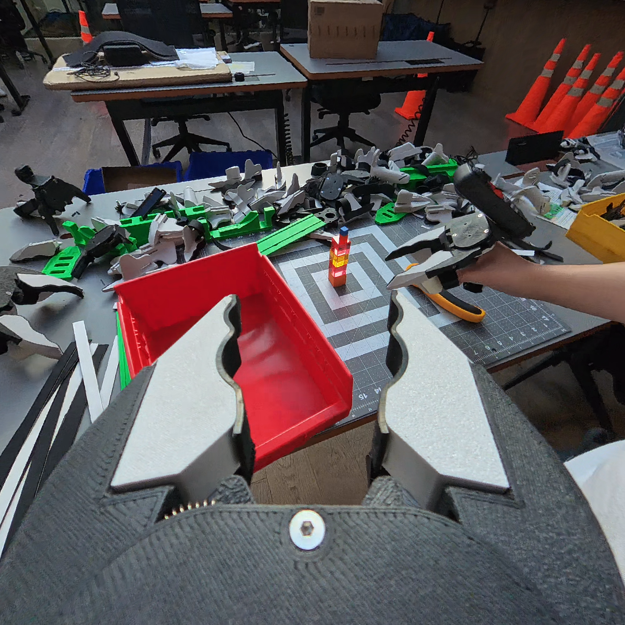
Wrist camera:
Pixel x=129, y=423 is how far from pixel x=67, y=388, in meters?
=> Around 0.47 meters.
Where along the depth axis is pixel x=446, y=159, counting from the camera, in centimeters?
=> 86 centimeters, roughly.
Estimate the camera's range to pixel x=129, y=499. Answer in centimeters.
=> I'd estimate 6 centimeters.
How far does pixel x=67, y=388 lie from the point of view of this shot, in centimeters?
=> Pixel x=67, y=388 sits about 43 centimeters away.
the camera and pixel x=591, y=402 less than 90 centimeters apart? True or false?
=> False
